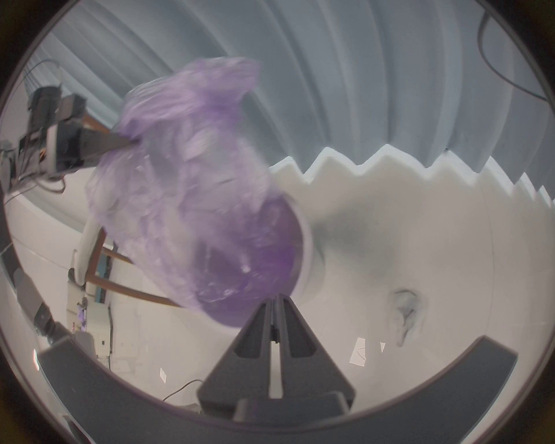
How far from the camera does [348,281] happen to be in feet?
1.035

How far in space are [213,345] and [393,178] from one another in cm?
78.0

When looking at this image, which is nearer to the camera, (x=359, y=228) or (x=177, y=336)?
(x=359, y=228)

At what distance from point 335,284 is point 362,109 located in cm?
41.2

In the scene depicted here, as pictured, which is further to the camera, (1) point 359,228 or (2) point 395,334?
(1) point 359,228

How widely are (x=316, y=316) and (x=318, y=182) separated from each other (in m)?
0.386

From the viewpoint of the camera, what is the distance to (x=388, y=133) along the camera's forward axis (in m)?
0.322

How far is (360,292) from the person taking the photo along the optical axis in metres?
0.290

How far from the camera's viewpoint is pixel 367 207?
1.173 ft

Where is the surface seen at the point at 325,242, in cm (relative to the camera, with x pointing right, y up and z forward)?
(12.9, -5.3, 38.2)

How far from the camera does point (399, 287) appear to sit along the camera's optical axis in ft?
0.814

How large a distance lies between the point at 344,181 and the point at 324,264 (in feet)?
0.836

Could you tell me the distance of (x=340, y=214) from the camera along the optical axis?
39.0 centimetres

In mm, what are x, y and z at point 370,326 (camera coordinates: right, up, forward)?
(202, -223, 246)

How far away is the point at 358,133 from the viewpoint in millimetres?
328

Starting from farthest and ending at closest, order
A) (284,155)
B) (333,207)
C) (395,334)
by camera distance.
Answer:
(284,155) > (333,207) > (395,334)

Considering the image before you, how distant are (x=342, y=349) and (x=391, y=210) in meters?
0.349

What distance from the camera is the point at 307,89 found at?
29.5cm

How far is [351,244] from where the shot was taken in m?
0.346

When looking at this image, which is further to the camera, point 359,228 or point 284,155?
point 284,155

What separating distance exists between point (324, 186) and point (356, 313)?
0.360 metres

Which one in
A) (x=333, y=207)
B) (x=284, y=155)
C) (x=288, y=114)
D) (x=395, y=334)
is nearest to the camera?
(x=395, y=334)

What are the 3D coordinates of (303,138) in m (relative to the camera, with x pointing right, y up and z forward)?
(0.076, 0.242, 0.392)
